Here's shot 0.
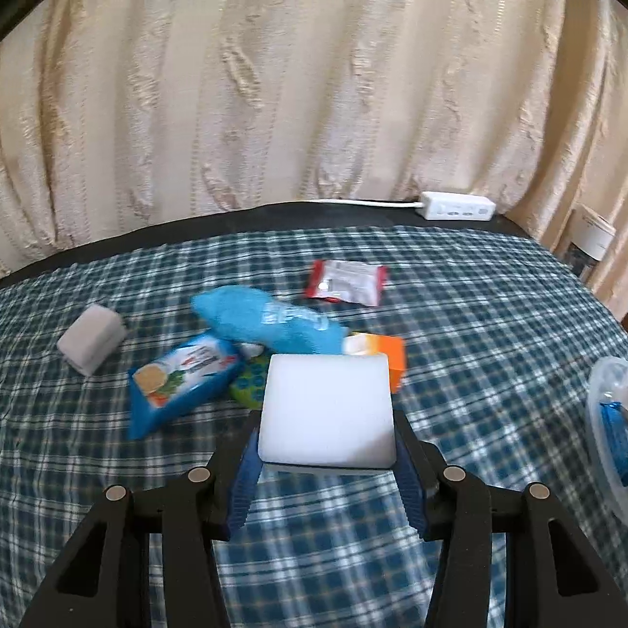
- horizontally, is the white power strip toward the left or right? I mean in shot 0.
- right
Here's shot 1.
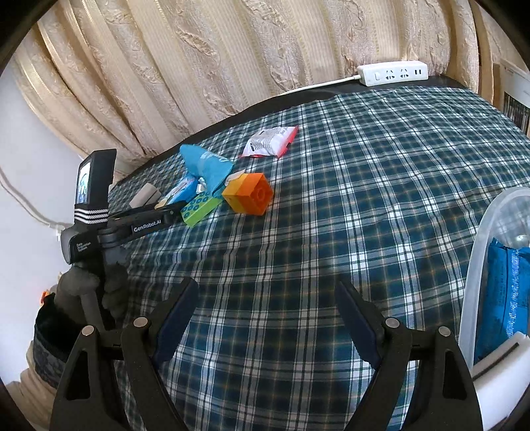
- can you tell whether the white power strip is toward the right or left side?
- right
